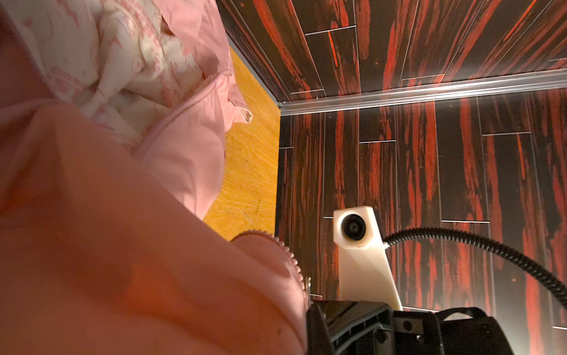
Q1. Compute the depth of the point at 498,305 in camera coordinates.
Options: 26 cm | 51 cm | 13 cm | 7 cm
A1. 51 cm

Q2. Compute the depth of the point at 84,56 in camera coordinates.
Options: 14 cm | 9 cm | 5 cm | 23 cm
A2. 23 cm

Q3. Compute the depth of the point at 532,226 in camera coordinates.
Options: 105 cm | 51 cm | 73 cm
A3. 51 cm

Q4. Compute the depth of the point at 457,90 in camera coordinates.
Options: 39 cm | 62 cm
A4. 62 cm

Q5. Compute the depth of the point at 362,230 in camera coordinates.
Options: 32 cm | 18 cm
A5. 18 cm

